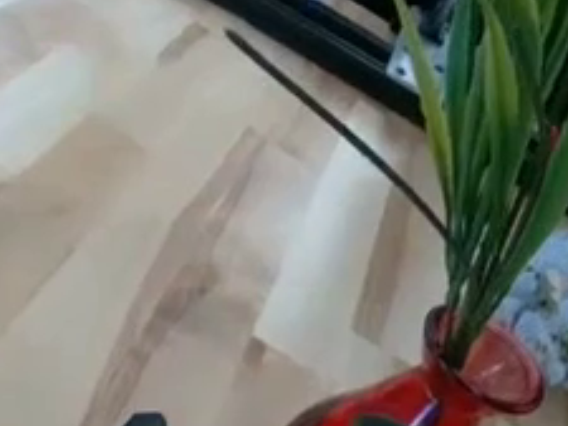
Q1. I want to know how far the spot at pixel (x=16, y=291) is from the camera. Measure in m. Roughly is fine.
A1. It's 0.32 m away.

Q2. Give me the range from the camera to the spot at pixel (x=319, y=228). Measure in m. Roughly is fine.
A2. Depth: 0.47 m.

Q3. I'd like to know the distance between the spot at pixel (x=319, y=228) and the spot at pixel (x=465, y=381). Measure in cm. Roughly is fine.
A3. I get 23 cm.

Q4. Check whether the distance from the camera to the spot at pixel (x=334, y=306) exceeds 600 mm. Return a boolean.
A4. false

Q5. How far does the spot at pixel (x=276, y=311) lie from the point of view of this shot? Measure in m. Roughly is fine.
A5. Maybe 0.39 m.

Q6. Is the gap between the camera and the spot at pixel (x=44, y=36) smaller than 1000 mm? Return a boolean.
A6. true

